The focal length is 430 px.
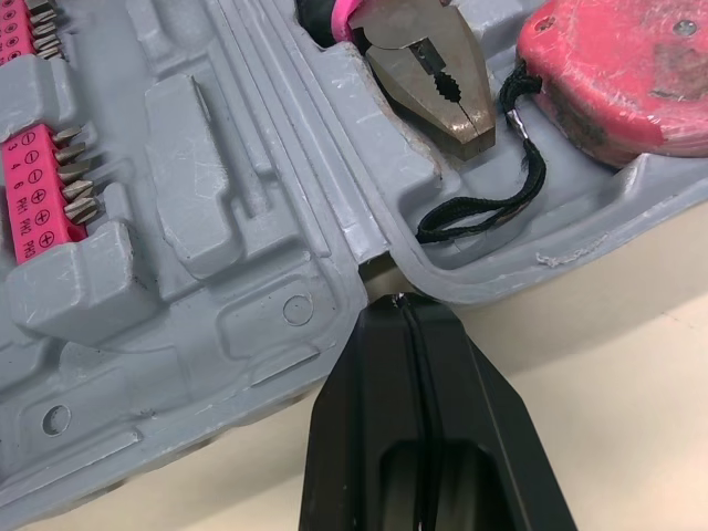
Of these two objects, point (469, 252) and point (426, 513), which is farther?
point (469, 252)

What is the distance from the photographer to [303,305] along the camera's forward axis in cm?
11.5

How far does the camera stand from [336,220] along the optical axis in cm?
10.1

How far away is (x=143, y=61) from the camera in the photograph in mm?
151

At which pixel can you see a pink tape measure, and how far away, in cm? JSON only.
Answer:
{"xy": [620, 66], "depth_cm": 9.6}

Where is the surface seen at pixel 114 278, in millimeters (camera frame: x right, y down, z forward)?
(-60, 2, 109)

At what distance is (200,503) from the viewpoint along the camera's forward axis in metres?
0.114

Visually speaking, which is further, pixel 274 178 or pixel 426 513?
pixel 274 178

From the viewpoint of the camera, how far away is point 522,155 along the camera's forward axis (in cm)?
11.5

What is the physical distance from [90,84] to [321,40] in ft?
0.278

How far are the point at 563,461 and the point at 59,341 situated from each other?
0.136m

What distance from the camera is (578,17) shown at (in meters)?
0.104

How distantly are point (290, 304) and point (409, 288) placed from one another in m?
0.032

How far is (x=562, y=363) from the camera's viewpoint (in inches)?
4.29

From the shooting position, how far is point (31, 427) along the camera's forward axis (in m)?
0.116

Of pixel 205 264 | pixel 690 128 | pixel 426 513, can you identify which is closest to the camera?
pixel 426 513

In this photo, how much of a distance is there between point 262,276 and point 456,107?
6.5 centimetres

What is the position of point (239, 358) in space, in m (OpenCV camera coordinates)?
(-0.030, 0.023, 0.113)
